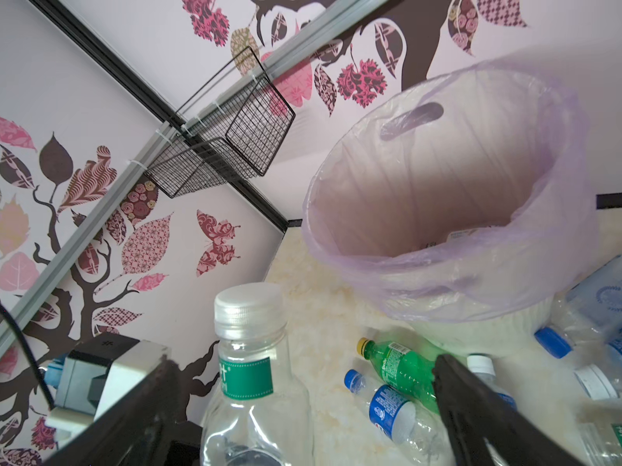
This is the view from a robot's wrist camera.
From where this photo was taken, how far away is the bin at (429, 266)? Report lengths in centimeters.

19.2 centimeters

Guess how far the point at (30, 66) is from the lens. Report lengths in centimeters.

49.0 centimeters

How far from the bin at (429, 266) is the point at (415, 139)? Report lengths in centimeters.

26.5 centimeters

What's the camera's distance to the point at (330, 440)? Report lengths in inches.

18.4 inches

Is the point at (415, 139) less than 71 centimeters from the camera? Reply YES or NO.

YES

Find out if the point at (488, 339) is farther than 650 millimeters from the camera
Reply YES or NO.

NO

